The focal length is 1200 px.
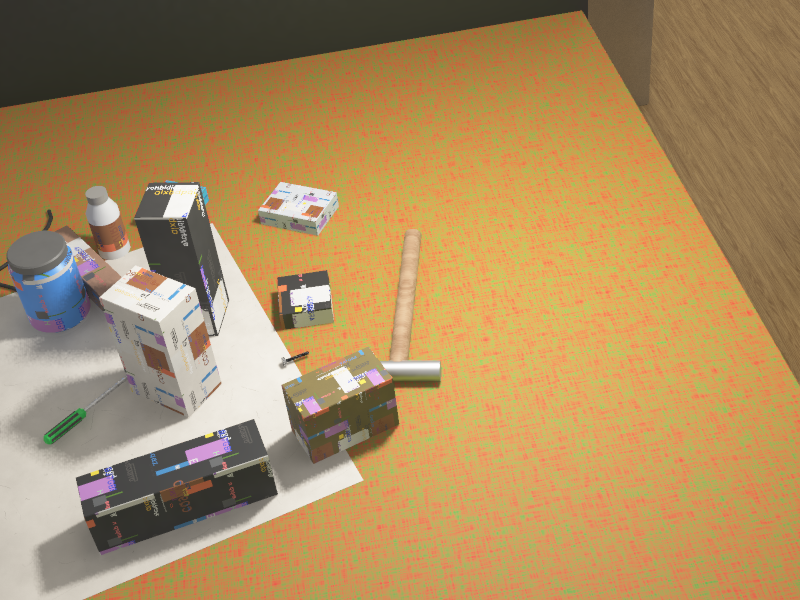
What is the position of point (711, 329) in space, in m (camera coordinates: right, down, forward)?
(0.403, 0.038, 1.555)

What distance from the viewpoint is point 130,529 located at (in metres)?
1.368

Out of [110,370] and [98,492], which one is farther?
[110,370]

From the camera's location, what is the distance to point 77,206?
6.192 ft

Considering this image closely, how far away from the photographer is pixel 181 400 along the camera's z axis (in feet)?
4.940

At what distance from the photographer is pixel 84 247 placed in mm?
1748

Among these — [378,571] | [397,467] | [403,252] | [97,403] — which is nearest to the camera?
[378,571]

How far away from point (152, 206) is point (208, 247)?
0.342ft

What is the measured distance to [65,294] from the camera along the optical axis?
1632 millimetres

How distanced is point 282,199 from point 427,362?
0.420 meters

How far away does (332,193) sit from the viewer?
1.803m

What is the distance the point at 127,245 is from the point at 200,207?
27.6 cm

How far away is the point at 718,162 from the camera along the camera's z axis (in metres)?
3.361

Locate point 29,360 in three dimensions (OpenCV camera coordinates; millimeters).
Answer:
(-504, 82, 1633)

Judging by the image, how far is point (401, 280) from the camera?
1.648 m

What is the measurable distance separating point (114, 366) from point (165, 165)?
458 millimetres

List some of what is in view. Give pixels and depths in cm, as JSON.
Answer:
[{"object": "screwdriver", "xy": [75, 417], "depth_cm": 152.6}]

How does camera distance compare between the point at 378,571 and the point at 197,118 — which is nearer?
the point at 378,571
